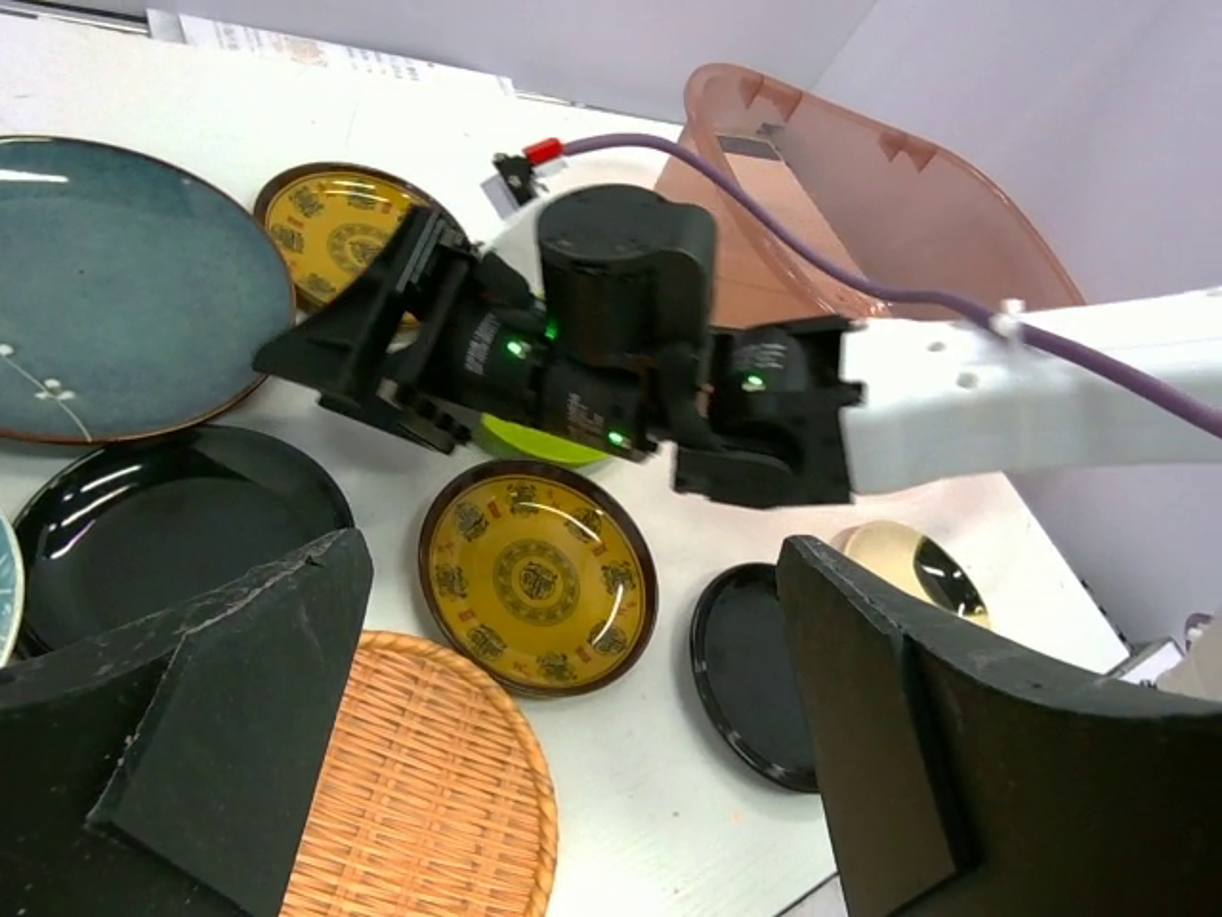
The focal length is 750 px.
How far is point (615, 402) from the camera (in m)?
0.329
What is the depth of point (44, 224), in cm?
42.9
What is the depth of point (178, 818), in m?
0.085
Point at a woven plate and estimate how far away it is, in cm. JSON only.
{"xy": [434, 803], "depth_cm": 35.3}
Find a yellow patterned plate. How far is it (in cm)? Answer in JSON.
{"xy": [537, 568], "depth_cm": 45.4}
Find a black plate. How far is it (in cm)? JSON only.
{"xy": [739, 654], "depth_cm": 48.4}
